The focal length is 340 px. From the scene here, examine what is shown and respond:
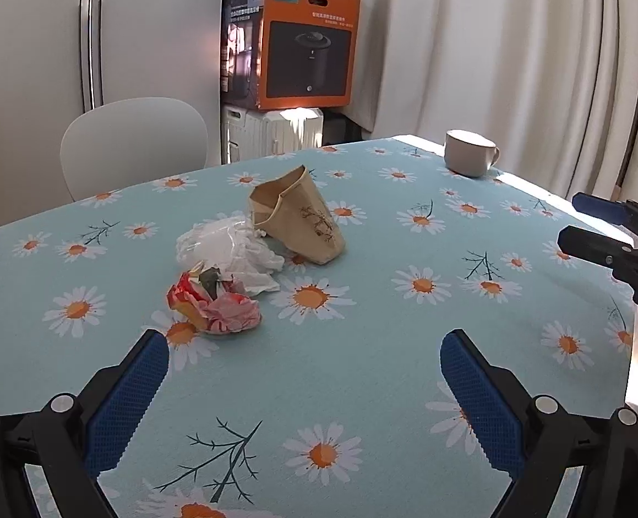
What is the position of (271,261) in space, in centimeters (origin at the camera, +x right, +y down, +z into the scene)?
(-3.9, 0.2, 28.2)

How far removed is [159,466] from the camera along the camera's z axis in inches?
5.73

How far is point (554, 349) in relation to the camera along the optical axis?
0.239 m

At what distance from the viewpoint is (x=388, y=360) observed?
0.229 m

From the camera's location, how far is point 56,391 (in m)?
0.164

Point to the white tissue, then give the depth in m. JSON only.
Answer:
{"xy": [229, 250], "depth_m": 0.256}

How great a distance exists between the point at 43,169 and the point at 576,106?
1.650 meters

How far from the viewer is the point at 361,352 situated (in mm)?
235

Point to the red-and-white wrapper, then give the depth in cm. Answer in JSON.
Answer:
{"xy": [215, 305], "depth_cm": 20.8}

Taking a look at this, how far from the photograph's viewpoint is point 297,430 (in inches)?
7.08

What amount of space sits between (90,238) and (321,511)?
1.130 ft

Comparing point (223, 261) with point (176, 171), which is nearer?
point (223, 261)

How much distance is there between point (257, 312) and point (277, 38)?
40.41 inches

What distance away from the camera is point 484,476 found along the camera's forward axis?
6.04 inches

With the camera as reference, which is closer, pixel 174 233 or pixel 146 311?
pixel 146 311

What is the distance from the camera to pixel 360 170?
542 mm

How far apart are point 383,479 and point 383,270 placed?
0.650 ft

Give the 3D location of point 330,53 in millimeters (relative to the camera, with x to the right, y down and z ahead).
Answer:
(48, -749, 1085)

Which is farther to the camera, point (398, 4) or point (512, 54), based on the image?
point (398, 4)

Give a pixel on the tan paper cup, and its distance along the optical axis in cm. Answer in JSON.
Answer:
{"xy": [298, 223], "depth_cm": 29.5}
